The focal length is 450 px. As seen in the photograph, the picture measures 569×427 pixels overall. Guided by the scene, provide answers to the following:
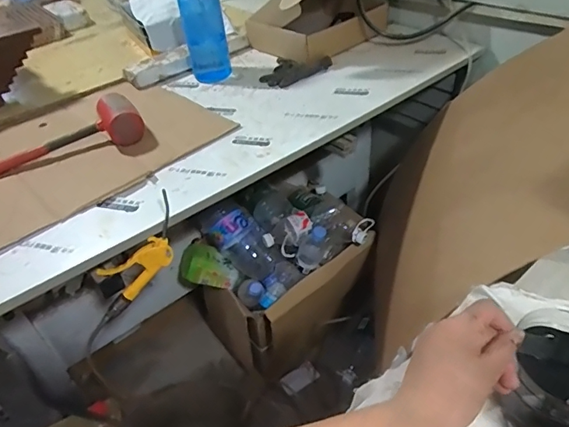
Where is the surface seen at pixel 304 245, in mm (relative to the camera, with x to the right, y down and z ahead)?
(52, 85, 1195)

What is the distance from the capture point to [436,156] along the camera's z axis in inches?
39.97

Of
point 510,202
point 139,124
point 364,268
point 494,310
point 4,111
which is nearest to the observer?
point 494,310

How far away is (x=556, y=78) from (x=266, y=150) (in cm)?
59.4

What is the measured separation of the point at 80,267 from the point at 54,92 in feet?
2.390

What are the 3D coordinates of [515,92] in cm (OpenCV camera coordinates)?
(48.2, -25.2, 93.6)

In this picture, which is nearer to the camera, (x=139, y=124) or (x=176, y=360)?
(x=139, y=124)

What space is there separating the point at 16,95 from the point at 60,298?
0.544 m

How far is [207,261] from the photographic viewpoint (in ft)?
3.751

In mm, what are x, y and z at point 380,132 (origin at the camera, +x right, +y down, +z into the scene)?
(342, -288, 1601)

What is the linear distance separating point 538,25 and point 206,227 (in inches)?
38.83

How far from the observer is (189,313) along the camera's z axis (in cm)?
175.0

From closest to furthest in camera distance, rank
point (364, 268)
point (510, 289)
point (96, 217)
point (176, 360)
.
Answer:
point (510, 289)
point (96, 217)
point (364, 268)
point (176, 360)

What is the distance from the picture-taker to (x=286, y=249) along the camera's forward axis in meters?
1.196

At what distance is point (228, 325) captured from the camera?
56.02 inches

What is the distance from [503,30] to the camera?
3.770ft

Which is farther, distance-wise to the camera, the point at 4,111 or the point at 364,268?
the point at 364,268

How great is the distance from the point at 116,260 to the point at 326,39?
0.789 meters

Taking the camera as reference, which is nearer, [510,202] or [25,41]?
[510,202]

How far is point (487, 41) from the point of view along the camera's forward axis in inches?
46.42

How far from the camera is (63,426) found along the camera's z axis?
110.0cm

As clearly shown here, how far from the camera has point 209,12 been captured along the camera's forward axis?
1.091m

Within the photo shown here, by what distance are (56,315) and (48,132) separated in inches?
18.43
